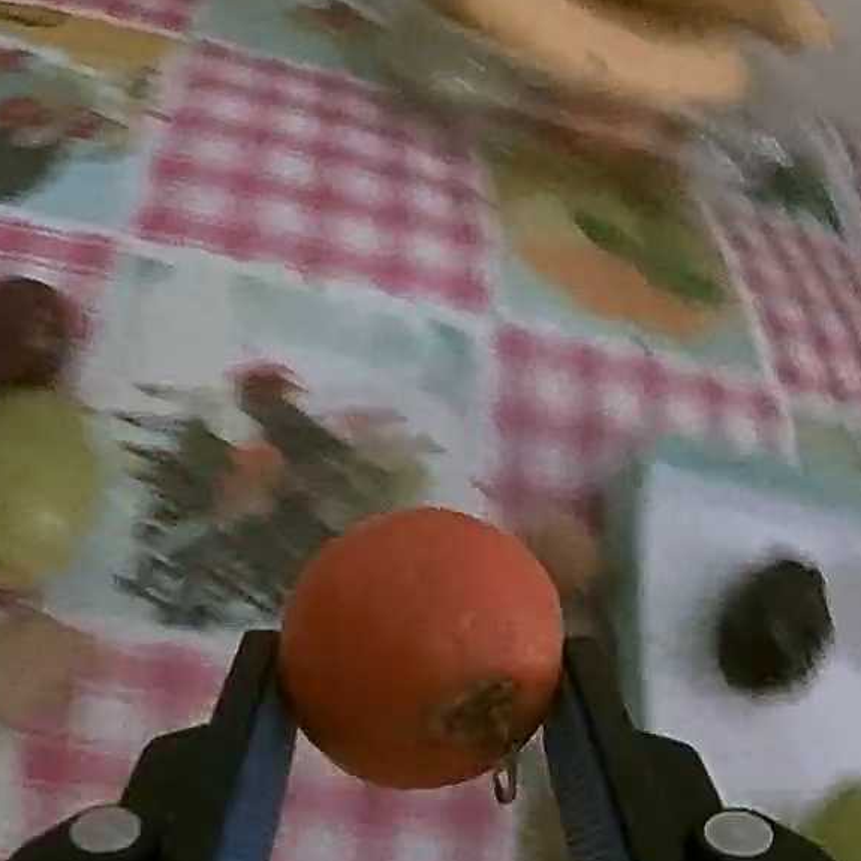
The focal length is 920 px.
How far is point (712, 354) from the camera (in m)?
0.34
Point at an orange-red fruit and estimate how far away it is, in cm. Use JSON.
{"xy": [421, 629], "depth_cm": 9.8}
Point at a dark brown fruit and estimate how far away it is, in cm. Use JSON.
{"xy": [14, 339], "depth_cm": 22.1}
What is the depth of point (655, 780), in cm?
8.3
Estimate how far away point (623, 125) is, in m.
0.36
